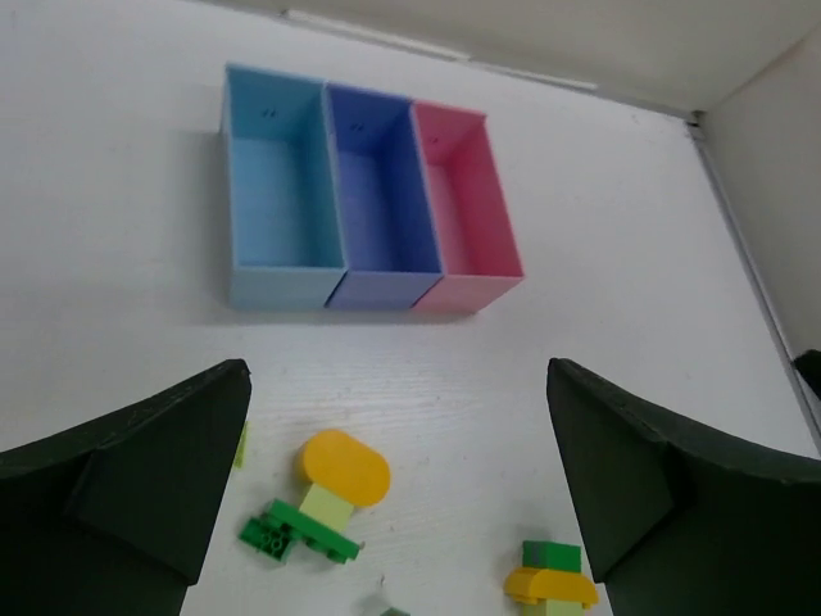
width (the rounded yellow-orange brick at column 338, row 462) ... 1.4 inches
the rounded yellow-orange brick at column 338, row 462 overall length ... 2.5 inches
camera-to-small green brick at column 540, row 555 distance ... 14.7 inches
